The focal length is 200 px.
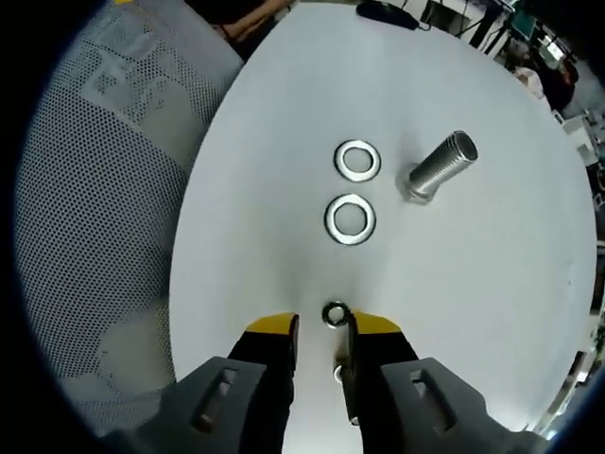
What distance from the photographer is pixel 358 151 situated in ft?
0.476

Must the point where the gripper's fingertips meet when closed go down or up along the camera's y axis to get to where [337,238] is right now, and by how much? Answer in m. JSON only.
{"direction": "up", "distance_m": 0.047}

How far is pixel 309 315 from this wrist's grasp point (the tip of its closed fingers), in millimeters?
15

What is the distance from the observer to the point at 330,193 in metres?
0.141

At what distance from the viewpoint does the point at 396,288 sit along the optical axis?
0.129 m

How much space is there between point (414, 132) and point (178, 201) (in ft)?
0.774

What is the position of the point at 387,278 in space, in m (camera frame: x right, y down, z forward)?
(0.052, 0.037, 0.130)

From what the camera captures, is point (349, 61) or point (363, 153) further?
point (349, 61)

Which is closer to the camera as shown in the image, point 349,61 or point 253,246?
point 253,246

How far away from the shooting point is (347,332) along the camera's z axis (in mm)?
125

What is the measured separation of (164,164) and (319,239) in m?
0.164

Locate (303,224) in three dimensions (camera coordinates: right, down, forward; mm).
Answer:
(-6, -1, 138)

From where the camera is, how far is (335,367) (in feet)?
0.393

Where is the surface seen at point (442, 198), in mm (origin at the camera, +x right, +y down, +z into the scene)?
(106, -23, 138)

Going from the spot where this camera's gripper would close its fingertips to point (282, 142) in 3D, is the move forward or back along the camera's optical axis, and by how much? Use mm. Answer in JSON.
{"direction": "forward", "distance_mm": 22}

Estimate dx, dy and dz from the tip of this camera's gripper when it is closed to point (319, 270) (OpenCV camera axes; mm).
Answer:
(-7, -25, 5)

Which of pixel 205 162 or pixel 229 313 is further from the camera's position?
pixel 205 162

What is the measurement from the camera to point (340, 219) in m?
0.137

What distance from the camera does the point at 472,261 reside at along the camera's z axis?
0.421ft

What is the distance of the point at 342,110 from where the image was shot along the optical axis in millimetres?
153

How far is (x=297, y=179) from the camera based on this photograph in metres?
0.144

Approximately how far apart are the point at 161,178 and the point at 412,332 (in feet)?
0.839

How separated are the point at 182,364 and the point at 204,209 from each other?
5.83 inches

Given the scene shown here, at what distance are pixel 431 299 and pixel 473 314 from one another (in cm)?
5.6
